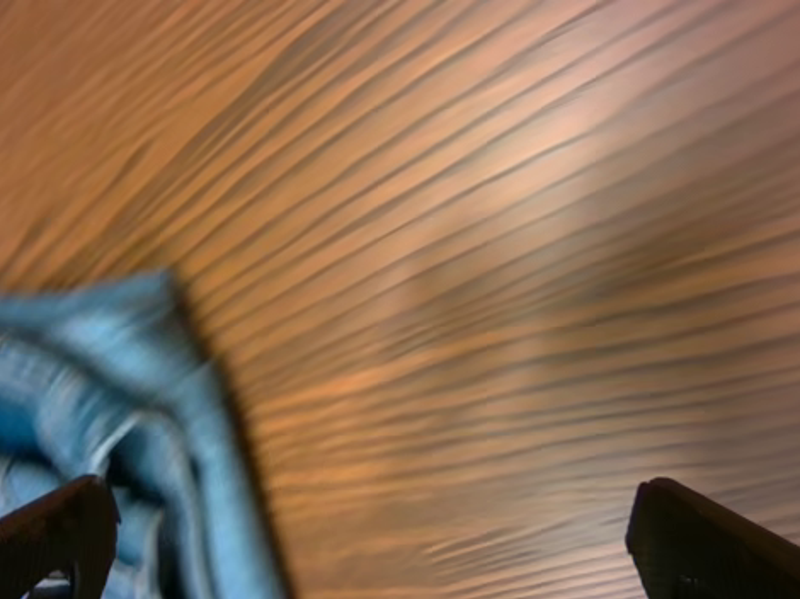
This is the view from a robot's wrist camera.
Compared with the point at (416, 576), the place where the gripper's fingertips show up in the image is higher.
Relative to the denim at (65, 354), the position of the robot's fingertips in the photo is lower.
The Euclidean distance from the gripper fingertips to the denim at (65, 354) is 18.8 centimetres.
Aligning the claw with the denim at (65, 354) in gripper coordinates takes 13.0 centimetres left and 4.4 centimetres down.
